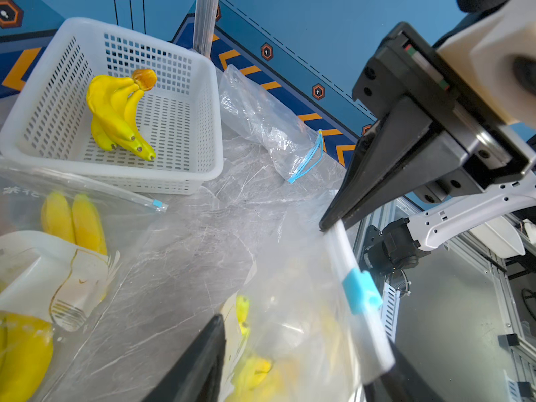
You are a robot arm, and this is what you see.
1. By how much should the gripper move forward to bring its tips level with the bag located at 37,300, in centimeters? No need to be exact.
Approx. 8 centimeters.
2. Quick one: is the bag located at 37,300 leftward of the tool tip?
Yes.
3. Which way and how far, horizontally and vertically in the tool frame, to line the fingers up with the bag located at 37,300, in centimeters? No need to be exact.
Left by 23 centimeters / down by 8 centimeters.
